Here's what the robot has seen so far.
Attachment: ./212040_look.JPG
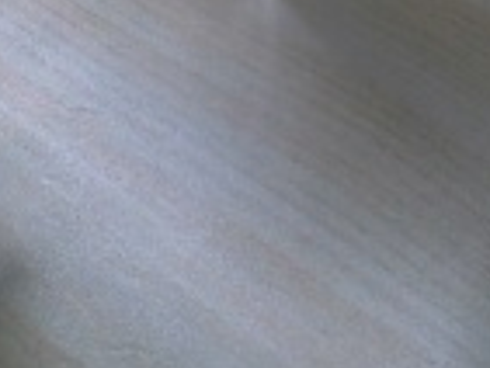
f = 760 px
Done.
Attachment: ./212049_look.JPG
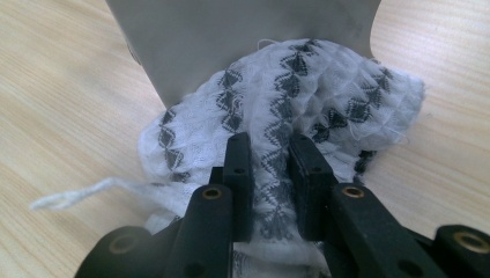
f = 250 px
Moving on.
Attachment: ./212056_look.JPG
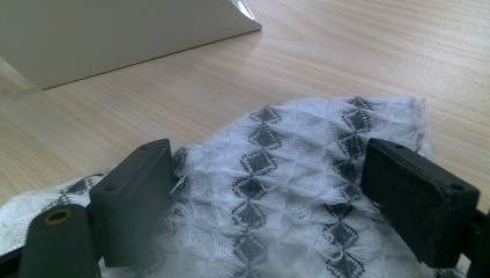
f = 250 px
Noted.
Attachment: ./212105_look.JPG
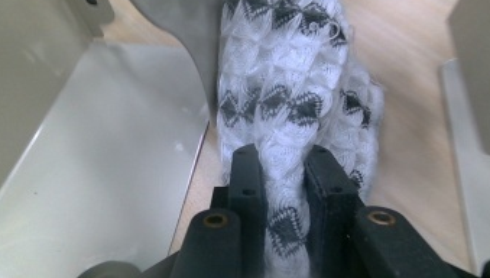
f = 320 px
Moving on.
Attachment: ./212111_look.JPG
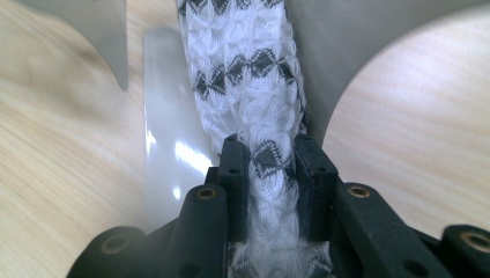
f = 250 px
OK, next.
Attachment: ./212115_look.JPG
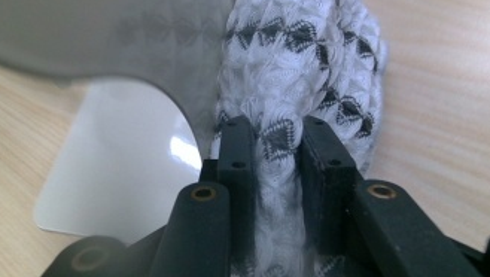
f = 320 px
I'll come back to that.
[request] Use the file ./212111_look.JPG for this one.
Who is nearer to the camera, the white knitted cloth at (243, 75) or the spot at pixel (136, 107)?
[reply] the white knitted cloth at (243, 75)
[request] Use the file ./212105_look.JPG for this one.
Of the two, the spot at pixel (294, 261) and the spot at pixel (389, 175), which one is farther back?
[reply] the spot at pixel (389, 175)
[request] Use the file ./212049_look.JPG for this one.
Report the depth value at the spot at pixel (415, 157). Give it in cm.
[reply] 14 cm
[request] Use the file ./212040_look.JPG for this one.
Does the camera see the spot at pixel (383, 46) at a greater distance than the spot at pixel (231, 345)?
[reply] yes
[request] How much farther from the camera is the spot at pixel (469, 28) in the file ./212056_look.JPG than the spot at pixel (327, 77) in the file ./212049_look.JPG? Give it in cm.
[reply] 4 cm
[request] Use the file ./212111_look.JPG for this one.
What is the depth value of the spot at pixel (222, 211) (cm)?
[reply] 6 cm
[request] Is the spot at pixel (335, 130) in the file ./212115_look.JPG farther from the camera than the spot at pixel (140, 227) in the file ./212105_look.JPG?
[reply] no
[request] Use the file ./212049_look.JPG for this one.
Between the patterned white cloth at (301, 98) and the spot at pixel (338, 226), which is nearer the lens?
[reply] the spot at pixel (338, 226)
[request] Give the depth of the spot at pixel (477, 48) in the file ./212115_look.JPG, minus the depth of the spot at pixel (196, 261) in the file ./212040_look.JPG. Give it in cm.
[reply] 6 cm
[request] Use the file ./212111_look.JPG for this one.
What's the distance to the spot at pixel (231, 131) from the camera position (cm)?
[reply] 11 cm
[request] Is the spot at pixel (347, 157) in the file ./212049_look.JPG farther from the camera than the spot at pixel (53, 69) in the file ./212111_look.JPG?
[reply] no
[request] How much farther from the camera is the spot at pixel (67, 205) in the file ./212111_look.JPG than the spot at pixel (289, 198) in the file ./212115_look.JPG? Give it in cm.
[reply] 4 cm
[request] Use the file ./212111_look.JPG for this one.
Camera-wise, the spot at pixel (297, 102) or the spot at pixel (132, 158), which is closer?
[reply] the spot at pixel (297, 102)
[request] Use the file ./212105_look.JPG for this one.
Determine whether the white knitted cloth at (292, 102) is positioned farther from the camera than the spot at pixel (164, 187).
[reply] no
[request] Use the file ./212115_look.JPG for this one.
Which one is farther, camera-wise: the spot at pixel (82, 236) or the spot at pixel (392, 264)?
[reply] the spot at pixel (82, 236)
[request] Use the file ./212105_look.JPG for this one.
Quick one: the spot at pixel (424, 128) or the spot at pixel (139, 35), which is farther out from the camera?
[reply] the spot at pixel (139, 35)
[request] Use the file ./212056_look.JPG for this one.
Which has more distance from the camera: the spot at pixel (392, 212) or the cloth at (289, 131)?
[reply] the cloth at (289, 131)
